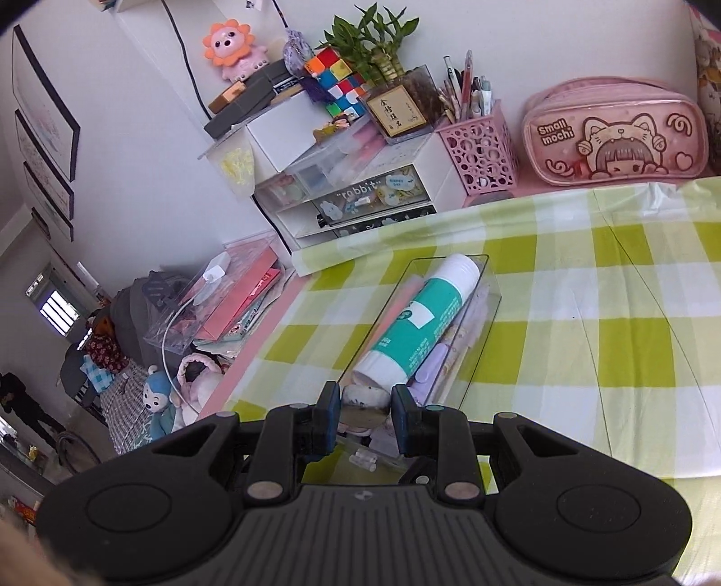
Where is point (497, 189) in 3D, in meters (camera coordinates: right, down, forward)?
(0.166, -0.152, 0.371)

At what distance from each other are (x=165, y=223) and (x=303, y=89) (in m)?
0.733

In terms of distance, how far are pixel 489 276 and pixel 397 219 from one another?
6.27 inches

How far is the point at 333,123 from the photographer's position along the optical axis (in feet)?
1.146

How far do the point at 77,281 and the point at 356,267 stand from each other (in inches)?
161.80

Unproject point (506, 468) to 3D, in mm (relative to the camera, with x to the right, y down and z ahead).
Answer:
(36, 39, 72)

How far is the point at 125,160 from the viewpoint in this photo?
2.337 ft

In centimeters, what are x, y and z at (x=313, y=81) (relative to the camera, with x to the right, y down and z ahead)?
(-6.3, -30.1, 35.9)

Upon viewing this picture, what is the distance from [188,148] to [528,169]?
649 mm

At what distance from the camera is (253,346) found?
413 mm

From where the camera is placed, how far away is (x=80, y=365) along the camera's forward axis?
6.532 ft

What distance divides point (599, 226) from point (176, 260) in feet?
3.808

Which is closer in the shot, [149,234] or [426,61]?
[426,61]

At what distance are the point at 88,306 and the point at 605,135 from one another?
4268 millimetres

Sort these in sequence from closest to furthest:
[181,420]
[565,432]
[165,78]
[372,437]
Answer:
[565,432] → [372,437] → [165,78] → [181,420]

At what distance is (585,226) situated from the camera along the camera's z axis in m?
0.255

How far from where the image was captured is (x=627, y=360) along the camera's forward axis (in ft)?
0.531

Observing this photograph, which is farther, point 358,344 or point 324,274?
point 324,274

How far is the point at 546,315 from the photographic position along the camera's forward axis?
0.732 ft

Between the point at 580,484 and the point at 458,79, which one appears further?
the point at 458,79

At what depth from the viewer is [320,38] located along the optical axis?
0.339 meters

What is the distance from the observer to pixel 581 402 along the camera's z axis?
165 millimetres

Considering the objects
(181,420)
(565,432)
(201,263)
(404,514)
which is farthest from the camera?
(201,263)
